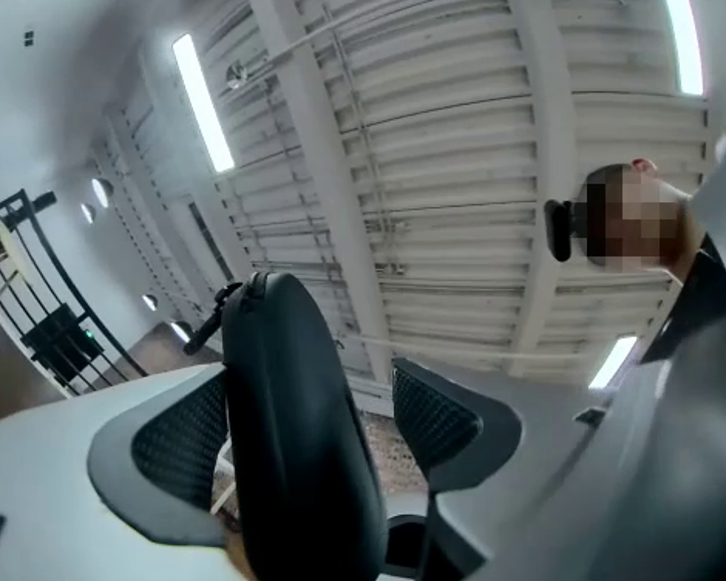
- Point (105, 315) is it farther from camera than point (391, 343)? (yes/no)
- yes
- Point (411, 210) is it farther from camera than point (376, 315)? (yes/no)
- no
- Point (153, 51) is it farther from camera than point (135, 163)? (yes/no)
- no
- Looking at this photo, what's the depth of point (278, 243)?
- about 9.0 ft
